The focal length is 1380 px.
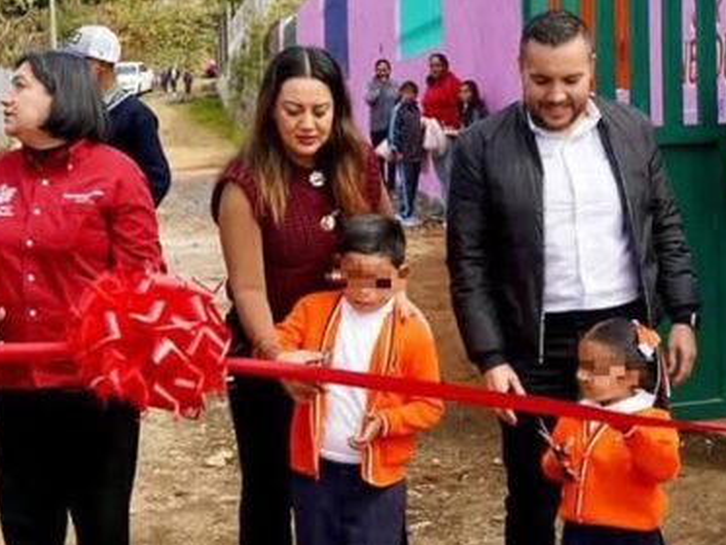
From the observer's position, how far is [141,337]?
10.7 ft

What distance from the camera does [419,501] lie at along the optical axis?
227 inches

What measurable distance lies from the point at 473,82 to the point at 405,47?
135 inches

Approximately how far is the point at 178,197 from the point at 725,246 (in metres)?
13.5

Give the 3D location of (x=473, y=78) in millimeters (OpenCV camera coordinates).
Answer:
(1078, -1884, 13384)

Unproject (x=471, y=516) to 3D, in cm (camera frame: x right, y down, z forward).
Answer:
(44, 98, 554)

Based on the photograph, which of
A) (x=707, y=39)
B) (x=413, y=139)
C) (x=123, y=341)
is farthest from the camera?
(x=413, y=139)

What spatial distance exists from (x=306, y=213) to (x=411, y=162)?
10588mm

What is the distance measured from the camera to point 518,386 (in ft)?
12.1

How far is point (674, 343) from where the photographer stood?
148 inches

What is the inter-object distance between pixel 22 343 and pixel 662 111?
3.23 meters

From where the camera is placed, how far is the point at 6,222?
3.69 m

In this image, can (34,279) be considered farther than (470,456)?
No

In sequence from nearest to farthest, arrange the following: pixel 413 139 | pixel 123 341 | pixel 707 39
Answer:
1. pixel 123 341
2. pixel 707 39
3. pixel 413 139

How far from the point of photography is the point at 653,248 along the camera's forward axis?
3850 millimetres

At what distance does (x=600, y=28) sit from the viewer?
569cm

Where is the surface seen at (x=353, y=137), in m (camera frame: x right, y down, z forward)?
(-0.03, -0.38, 3.82)

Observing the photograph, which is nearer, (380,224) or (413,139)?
(380,224)

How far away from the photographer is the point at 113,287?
3.35 m

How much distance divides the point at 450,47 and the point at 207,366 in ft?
37.0

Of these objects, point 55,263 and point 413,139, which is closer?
point 55,263

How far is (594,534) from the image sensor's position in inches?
141

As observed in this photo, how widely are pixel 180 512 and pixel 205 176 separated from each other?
54.8 feet
